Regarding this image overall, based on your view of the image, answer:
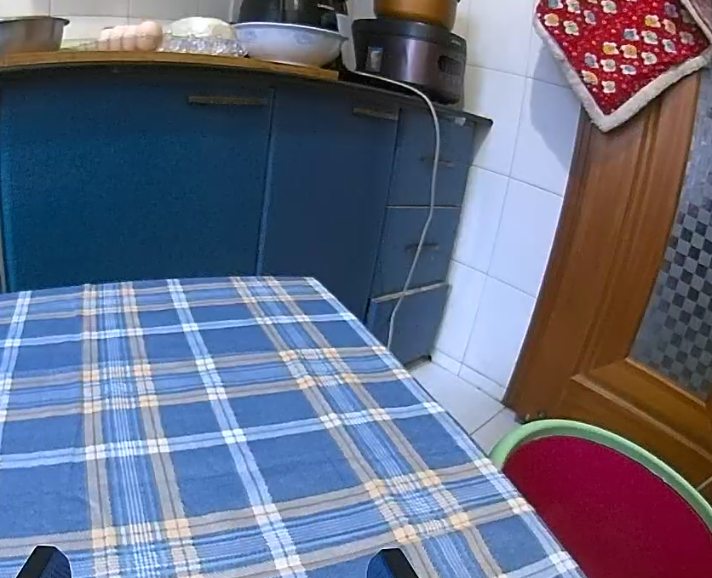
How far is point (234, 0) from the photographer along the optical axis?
126.9 cm

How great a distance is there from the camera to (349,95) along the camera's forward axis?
39.51 inches

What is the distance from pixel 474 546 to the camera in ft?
0.841

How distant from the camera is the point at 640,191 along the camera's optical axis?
1.150 m

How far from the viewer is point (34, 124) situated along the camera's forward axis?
56.7 centimetres

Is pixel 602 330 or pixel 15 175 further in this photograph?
pixel 602 330

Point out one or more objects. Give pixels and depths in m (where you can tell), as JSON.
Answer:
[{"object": "blue plaid cloth", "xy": [151, 474], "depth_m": 0.258}, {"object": "wooden door", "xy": [704, 219]}]

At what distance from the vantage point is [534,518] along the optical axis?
0.936 ft

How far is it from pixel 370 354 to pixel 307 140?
2.055 ft

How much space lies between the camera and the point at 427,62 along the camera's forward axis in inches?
48.66

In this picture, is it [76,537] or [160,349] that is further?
[160,349]

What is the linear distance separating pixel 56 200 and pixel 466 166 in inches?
43.92

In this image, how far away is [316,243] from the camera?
1.076 m

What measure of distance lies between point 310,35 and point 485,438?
1055 mm

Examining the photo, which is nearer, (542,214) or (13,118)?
(13,118)

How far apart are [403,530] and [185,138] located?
0.679m

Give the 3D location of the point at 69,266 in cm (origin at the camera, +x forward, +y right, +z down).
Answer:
(67.2, -40.0, -4.7)

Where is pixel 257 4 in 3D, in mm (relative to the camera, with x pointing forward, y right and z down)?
(1099, -179, -681)
